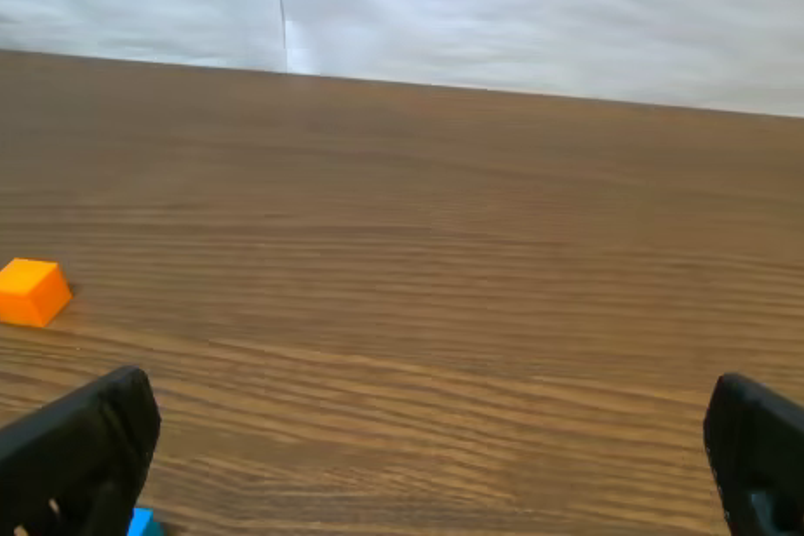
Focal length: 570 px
The depth of the orange cube is 12 in.
